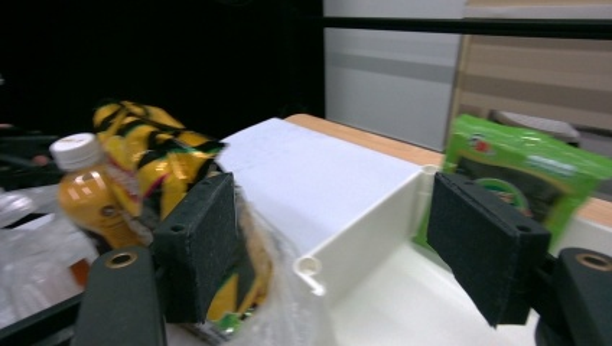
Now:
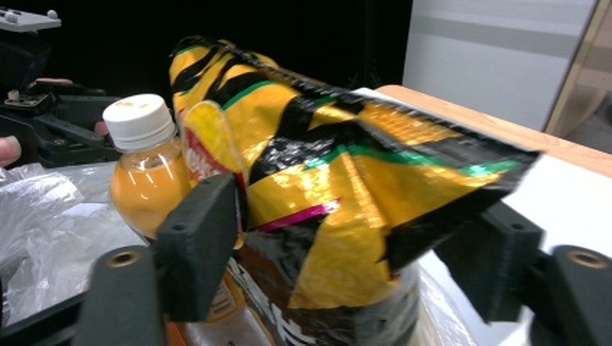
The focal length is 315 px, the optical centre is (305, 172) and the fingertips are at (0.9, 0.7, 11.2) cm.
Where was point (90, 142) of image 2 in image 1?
[29, 168]
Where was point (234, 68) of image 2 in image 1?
[128, 118]
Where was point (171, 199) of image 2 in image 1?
[101, 199]
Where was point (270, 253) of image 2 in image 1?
[149, 204]
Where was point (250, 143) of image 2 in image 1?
[133, 154]
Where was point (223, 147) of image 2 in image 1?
[123, 159]
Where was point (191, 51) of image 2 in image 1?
[107, 107]
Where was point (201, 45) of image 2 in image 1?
[114, 102]
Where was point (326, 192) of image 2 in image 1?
[165, 170]
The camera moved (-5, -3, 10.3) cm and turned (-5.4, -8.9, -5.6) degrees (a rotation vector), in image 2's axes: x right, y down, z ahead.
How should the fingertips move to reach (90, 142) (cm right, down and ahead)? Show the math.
Match in image 1: (29, 168)
Lens distortion: small, but the parallax is too slight for a reliable depth
Estimated depth ≈ 20.9 cm
Right of the camera ≈ -14.4 cm
Down from the camera ≈ -2.1 cm
From the fingertips = (right, down, depth) - fingertips = (-14.4, -2.1, 20.9) - (0.9, 0.7, 11.2) = (-15.3, -2.8, 9.7) cm
Between the fingers? no
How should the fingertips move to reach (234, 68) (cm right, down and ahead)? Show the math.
Match in image 1: (128, 118)
Lens distortion: too large to triangulate
Estimated depth ≈ 11.1 cm
Right of the camera = (x - centre x) × depth / focal length = (234 - 305) × 11.1 / 315 = -2.5 cm
Down from the camera = (y - centre y) × depth / focal length = (68 - 172) × 11.1 / 315 = -3.7 cm
From the fingertips = (right, down, depth) - fingertips = (-2.5, -3.7, 11.1) - (0.9, 0.7, 11.2) = (-3.4, -4.4, -0.1) cm
Between the fingers? no
